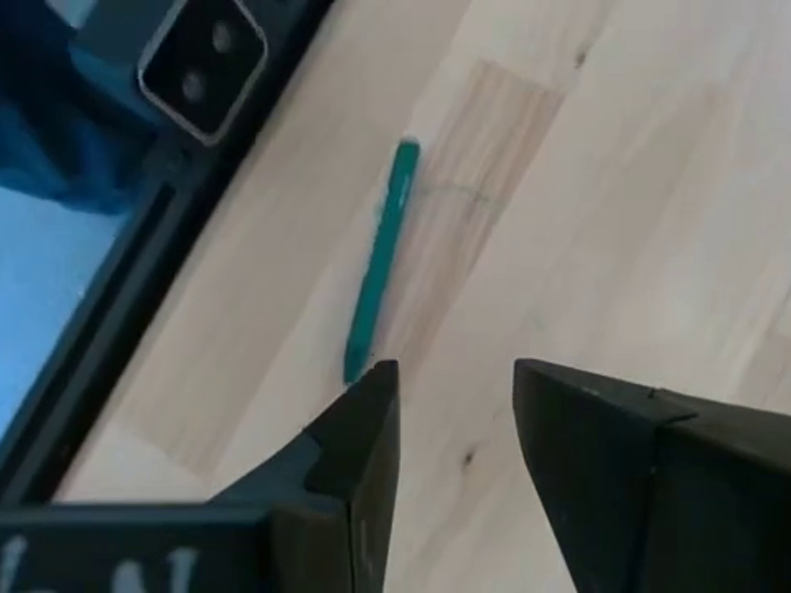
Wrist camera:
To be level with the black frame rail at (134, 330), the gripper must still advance 8.7cm.
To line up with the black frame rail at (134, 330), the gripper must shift left.
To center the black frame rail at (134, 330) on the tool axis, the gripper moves 11.8cm to the left and 2.7cm down.
